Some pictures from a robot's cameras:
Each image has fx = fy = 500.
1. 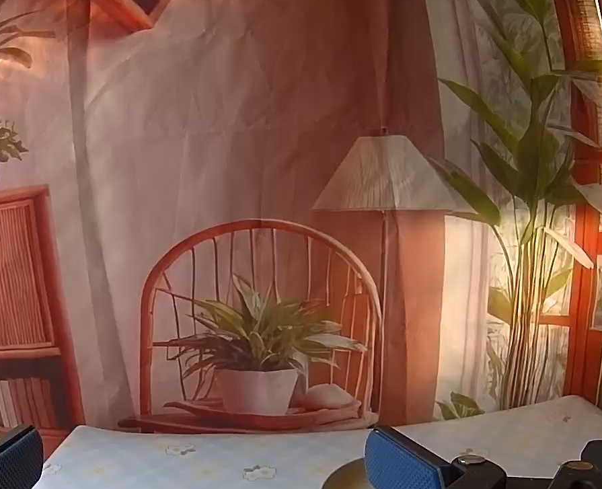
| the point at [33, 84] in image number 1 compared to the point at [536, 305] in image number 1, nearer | The point at [33, 84] in image number 1 |
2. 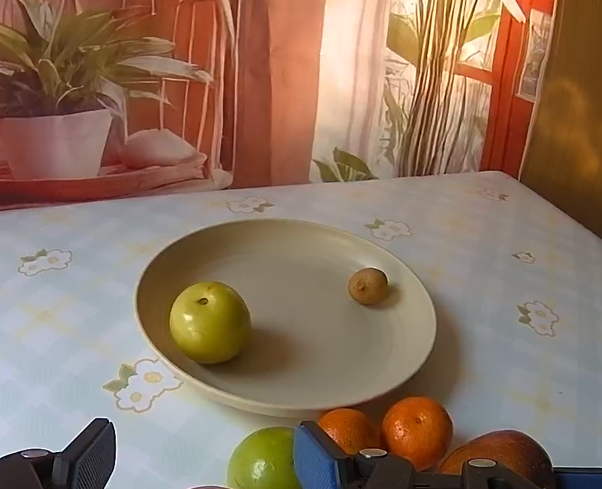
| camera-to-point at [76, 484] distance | 9 centimeters |
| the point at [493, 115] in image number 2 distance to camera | 72 centimeters |
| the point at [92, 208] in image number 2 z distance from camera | 45 centimeters |
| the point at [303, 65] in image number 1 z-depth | 76 centimeters |
